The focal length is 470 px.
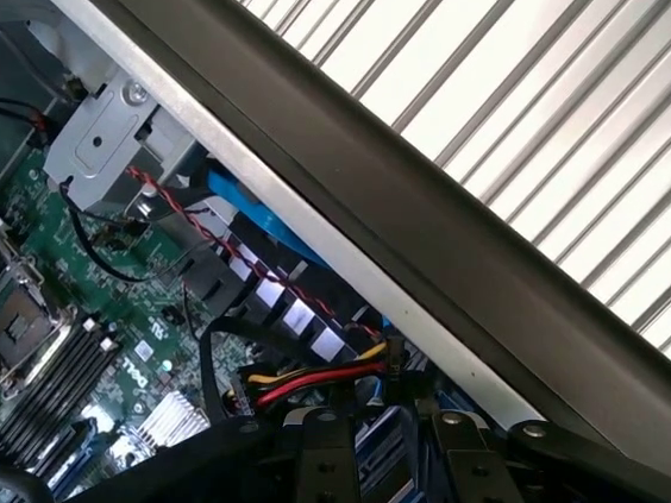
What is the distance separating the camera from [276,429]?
0.103m

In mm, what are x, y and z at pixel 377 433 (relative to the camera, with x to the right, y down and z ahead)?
(16, 68, 174)

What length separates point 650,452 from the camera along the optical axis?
133mm

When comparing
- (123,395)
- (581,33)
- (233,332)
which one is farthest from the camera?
(123,395)

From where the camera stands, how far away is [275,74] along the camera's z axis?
16.7 centimetres

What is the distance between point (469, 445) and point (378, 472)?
0.090 m

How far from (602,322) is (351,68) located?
264mm

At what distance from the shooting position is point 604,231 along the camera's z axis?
0.976ft

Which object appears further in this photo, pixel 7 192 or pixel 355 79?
pixel 7 192

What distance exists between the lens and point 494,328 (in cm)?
14.4

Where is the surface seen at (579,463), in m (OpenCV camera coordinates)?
(0.046, 0.040, 0.087)

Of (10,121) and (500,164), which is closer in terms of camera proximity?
(500,164)

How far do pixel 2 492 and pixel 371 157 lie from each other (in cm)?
42.6

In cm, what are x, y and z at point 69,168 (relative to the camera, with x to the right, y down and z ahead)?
(-15.5, -4.9, 27.4)

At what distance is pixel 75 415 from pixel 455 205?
35.4 cm

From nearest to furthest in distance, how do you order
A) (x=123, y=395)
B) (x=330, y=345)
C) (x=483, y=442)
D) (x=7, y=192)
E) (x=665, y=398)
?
(x=483, y=442), (x=665, y=398), (x=330, y=345), (x=123, y=395), (x=7, y=192)

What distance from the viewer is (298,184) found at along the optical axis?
0.536 ft

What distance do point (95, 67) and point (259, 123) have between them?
167 mm

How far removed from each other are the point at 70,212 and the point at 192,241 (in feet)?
0.297

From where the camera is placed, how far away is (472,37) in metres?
0.323

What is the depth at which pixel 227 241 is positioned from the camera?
250mm

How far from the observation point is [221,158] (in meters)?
0.172

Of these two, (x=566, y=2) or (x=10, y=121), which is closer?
(x=566, y=2)
